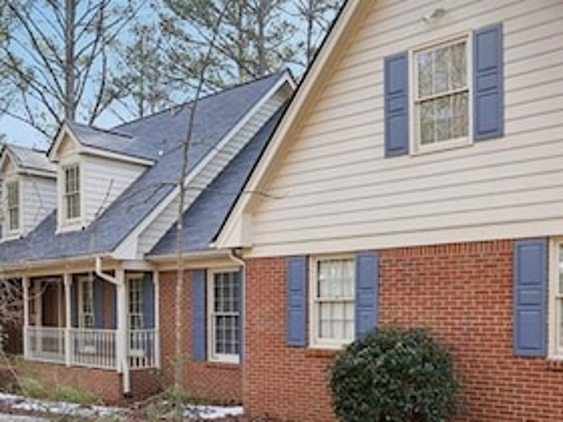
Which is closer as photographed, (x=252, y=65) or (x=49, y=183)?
(x=49, y=183)

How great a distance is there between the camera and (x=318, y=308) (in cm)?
989

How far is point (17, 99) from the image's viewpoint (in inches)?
887

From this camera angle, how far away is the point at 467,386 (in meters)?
8.12

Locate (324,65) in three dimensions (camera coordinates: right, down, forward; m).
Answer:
(0.60, -2.04, 9.52)

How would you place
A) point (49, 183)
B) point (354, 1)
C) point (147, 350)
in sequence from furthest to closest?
point (49, 183) → point (147, 350) → point (354, 1)

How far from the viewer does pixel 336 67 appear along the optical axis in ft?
31.6

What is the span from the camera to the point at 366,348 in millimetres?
7976

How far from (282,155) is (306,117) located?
69 cm

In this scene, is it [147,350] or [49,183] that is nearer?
[147,350]

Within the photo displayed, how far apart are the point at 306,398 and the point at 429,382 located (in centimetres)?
262

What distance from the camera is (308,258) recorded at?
9.89 meters

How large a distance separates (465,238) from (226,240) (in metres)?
3.92

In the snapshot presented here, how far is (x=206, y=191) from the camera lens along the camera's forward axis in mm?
14675

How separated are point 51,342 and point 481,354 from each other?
418 inches

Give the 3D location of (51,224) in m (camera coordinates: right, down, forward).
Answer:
(-5.79, 0.34, 16.51)

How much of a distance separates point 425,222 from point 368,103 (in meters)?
1.85

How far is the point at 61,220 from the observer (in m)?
15.4

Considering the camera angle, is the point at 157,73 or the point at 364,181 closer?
the point at 364,181

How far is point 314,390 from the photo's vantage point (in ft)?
31.7

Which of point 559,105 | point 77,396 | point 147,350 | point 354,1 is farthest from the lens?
point 147,350

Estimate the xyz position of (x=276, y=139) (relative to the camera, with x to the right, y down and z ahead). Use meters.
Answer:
(-0.09, -1.05, 10.01)

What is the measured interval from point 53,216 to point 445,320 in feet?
38.4
